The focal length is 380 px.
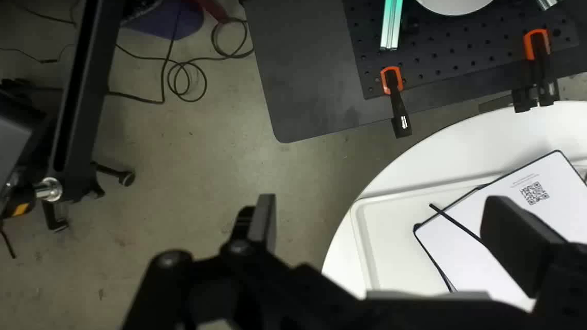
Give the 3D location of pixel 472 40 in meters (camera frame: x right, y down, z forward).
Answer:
(0.270, -0.188, 0.565)

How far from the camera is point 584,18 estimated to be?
21.26 inches

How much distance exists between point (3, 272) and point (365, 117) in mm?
2248

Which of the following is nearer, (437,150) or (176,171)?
(437,150)

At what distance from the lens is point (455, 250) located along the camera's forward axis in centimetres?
72.7

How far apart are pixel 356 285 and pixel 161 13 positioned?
3.689ft

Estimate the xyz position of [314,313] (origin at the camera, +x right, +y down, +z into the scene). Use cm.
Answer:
(0.5, 3.3, 8.4)

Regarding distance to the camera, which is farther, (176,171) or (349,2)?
(176,171)

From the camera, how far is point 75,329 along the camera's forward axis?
196.9 centimetres

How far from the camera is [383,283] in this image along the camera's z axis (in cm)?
78.1

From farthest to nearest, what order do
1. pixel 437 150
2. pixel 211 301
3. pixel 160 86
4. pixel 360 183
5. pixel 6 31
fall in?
pixel 6 31 > pixel 160 86 > pixel 360 183 > pixel 437 150 > pixel 211 301

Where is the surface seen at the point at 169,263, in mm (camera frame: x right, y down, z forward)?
(-34, 27, 107)

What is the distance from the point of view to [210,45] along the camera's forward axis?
1.685 m

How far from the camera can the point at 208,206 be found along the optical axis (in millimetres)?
1759

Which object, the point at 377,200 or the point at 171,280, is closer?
the point at 171,280

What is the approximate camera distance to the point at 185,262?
10.9 centimetres

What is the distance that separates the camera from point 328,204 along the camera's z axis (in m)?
1.650

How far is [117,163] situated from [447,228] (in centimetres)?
159.3

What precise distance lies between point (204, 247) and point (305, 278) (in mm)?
1776

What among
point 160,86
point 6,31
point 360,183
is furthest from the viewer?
point 6,31

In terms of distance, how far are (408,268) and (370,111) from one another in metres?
0.352

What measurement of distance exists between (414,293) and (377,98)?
0.418m

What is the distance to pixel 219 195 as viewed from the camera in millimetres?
1745
